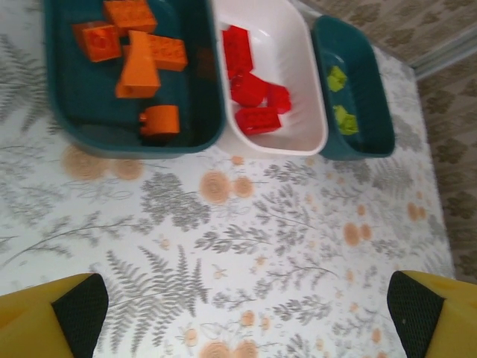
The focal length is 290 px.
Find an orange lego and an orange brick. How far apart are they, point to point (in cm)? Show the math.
Orange lego: at (97, 36), depth: about 30.2 cm
Orange brick: at (128, 15), depth: about 32.5 cm
Offset across the image: about 4.3 cm
Depth offset = 32.5 - 30.2 = 2.3 cm
Straight-line distance = sqrt(offset across the image^2 + depth offset^2) = sqrt(4.3^2 + 2.3^2) = 4.9 cm
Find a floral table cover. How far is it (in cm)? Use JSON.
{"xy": [242, 257], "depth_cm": 36.1}
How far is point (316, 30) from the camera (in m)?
0.449
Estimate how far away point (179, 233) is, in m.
0.324
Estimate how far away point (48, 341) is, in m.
0.068
